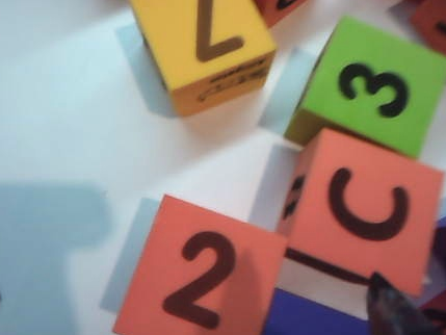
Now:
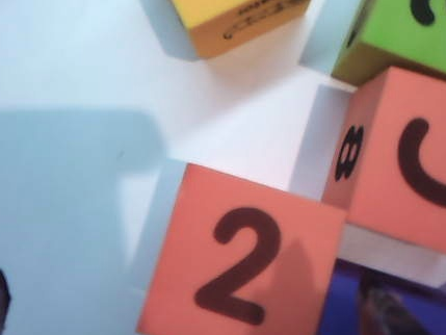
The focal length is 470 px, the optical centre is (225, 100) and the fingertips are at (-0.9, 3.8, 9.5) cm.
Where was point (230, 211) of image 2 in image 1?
[196, 234]
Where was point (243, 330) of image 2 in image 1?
[202, 333]
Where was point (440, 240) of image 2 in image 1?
[359, 264]
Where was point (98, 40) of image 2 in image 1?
[94, 96]
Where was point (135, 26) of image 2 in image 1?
[125, 88]
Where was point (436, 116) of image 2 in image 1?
[357, 167]
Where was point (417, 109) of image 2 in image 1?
[343, 161]
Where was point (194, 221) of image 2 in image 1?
[166, 241]
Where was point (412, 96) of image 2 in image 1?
[339, 151]
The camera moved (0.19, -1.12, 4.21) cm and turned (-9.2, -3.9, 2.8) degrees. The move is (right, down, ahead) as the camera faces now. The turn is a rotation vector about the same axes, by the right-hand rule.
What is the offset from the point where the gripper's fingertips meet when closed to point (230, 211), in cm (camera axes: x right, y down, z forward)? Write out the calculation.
In image 1: (196, 234)
Lens distortion: small
Corrected for the turn = (196, 234) rotated by (9.2, 3.9, -2.8) degrees = (233, 156)
Shift in y = 156 - 211 = -55 px
Pixels from centre = 156 - 100 = 56 px
Depth = (focal length * move down - pixels from centre * move ahead) / shift = (470 * (-1.12) - 56 * 4.21) / (-55) = (-526.4 - 235.76) / (-55) = -762.16 / (-55) = 13.9 cm
Right of the camera = (x - centre x) * depth / focal length = (230 - 225) * 13.9 / 470 = 0.1 cm
Down from the camera = (y - centre y) * depth / focal length = (211 - 100) * 13.9 / 470 = 3.3 cm
From the fingertips = (right, down, depth) - fingertips = (0.1, 3.3, 13.9) - (-0.9, 3.8, 9.5) = (1.0, -0.5, 4.4) cm
Between the fingers? no
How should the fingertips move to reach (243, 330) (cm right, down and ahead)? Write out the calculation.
In image 1: (202, 333)
Lens distortion: small
Corrected for the turn = (202, 333) rotated by (9.2, 3.9, -2.8) degrees = (243, 245)
Shift in y = 245 - 330 = -85 px
Pixels from centre = 245 - 100 = 145 px
Depth = (focal length * move down - pixels from centre * move ahead) / shift = (470 * (-1.12) - 145 * 4.21) / (-85) = (-526.4 - 610.45) / (-85) = -1136.85 / (-85) = 13.4 cm
Right of the camera = (x - centre x) * depth / focal length = (243 - 225) * 13.4 / 470 = 0.5 cm
Down from the camera = (y - centre y) * depth / focal length = (330 - 100) * 13.4 / 470 = 6.6 cm
From the fingertips = (right, down, depth) - fingertips = (0.5, 6.6, 13.4) - (-0.9, 3.8, 9.5) = (1.4, 2.8, 3.9) cm
Between the fingers? no
